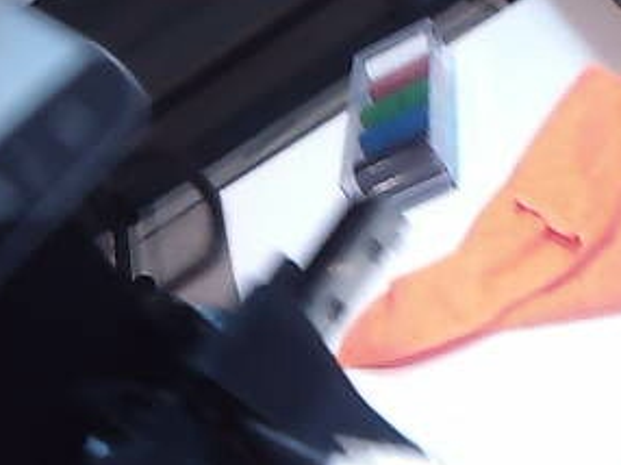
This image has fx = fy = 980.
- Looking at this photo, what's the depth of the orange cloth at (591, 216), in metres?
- 0.564m
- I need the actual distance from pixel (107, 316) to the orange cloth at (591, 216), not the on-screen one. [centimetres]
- 41.1cm
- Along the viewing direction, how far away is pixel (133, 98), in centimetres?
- 18.0cm
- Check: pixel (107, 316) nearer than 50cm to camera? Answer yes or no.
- yes
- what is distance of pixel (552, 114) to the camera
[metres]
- 0.661m
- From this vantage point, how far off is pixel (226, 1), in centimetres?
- 275.1cm
